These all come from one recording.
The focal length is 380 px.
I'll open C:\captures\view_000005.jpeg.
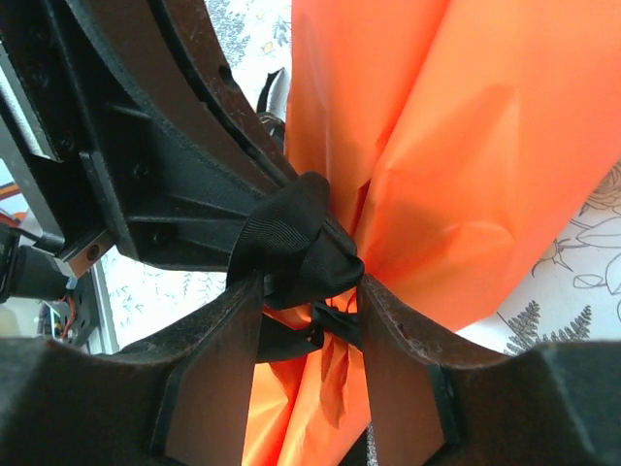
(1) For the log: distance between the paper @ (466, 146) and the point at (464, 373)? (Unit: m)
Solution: about 0.100 m
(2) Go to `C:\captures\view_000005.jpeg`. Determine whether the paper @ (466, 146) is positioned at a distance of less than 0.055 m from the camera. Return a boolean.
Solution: false
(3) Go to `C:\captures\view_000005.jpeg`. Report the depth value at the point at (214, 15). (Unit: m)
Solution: about 0.418 m
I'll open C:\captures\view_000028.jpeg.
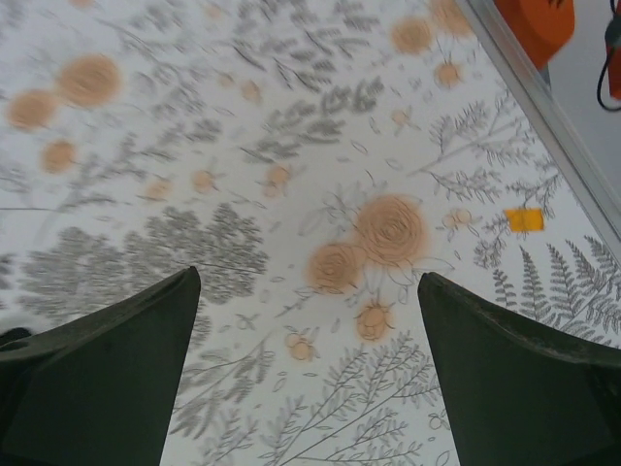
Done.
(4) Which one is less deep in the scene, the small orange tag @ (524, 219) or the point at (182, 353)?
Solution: the point at (182, 353)
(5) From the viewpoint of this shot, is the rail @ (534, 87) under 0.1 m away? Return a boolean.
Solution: false
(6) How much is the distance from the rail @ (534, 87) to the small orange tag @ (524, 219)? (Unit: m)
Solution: about 0.104 m
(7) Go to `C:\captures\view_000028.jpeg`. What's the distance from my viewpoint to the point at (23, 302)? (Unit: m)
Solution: about 0.220 m
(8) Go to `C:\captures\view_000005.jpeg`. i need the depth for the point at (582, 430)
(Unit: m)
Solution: about 0.030 m
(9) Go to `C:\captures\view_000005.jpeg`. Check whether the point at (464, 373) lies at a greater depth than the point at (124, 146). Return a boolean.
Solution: false
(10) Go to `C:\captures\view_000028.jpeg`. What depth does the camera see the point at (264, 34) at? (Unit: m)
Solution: about 0.263 m
